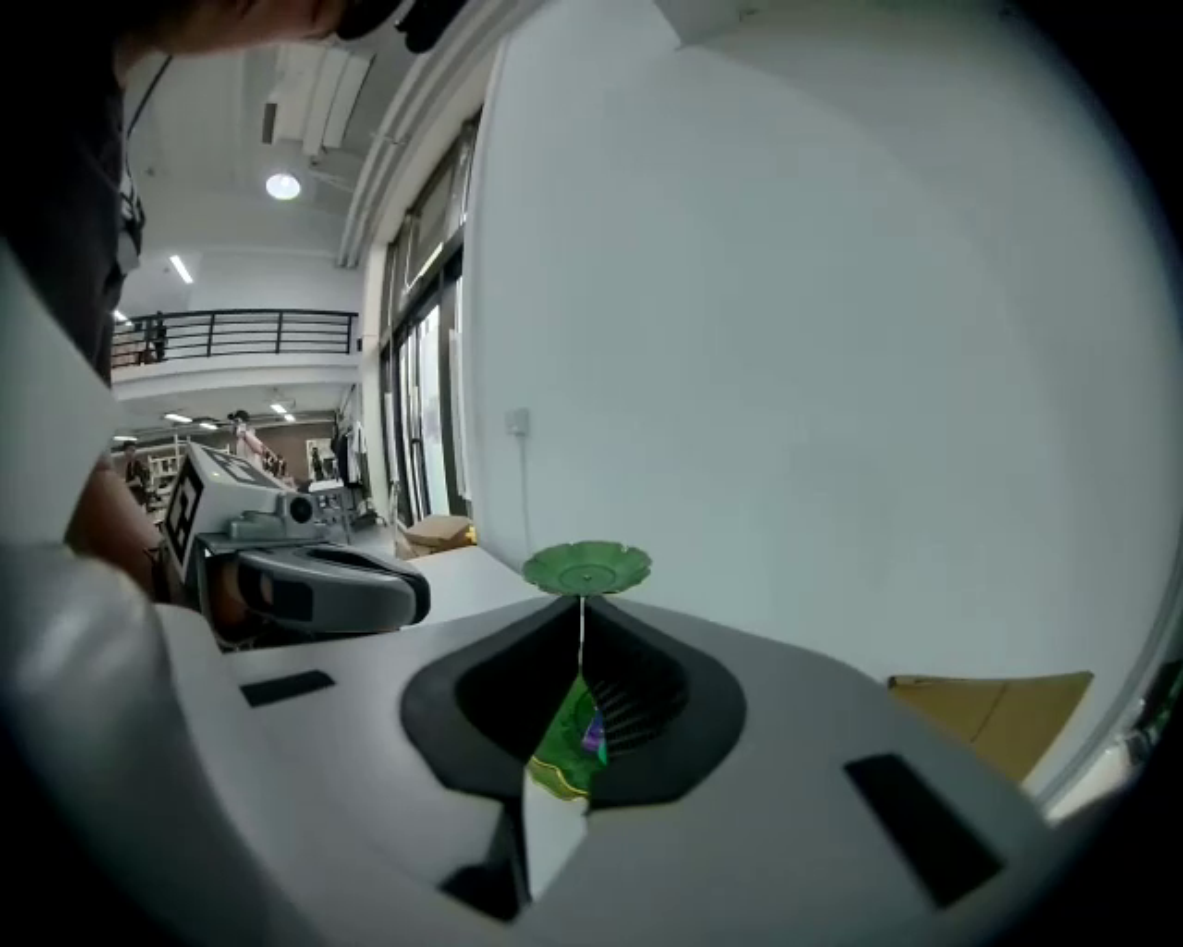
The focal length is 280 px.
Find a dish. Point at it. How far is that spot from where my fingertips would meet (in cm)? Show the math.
Where the fingertips would meet: pixel (566, 593), depth ≈ 10.7 cm
Dish: pixel (585, 566), depth ≈ 39.7 cm
Forward = object depth − fingertip depth = 39.7 − 10.7 = 29.0 cm
Right of the fingertips ≈ 1.0 cm
Down from the fingertips ≈ 10.2 cm
Total distance = √(forward² + right² + down²) = √(29.0² + 1.0² + 10.2²) = 30.8 cm
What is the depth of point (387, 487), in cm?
373.9
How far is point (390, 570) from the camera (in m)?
0.126
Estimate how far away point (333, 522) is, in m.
2.817
